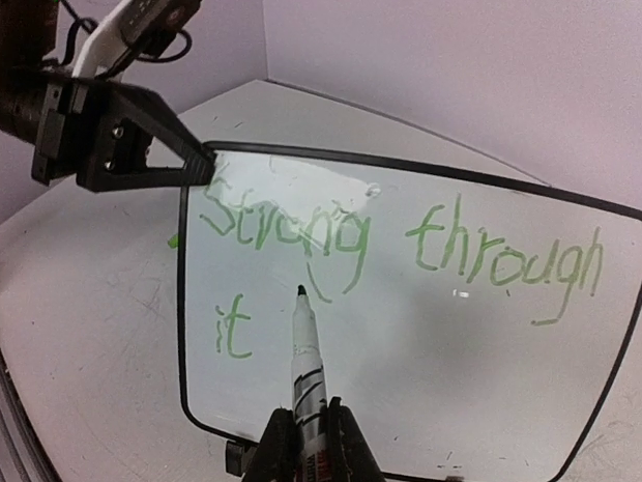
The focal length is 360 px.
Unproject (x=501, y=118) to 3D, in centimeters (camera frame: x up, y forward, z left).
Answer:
(21.0, 53.8, -31.2)

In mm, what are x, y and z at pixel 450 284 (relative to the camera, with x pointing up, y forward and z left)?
(-24, 190, -73)

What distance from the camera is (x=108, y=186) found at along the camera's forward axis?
0.192 metres

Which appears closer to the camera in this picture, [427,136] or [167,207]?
[167,207]

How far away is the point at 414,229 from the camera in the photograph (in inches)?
7.47

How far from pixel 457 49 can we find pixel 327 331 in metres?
0.539

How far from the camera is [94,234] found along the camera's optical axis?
425 mm

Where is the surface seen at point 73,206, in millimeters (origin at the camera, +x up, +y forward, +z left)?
(55, 469, 392)

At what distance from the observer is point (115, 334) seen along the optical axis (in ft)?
1.059

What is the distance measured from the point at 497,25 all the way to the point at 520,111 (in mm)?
148

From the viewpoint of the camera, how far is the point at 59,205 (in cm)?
47.3

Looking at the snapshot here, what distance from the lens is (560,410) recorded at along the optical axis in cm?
18.3

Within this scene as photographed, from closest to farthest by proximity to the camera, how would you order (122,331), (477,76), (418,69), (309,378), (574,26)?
(309,378) < (122,331) < (574,26) < (477,76) < (418,69)

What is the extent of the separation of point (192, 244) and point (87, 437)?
0.222m

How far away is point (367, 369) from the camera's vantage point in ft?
0.684

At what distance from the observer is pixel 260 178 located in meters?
0.202

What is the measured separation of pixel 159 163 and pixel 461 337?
521 millimetres

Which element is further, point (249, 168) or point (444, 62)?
point (444, 62)

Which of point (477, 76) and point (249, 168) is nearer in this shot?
point (249, 168)

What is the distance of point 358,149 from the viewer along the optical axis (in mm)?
558

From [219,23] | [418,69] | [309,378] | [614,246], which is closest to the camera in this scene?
[309,378]

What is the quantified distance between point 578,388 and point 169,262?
1.355ft

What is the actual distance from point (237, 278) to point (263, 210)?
0.046 metres
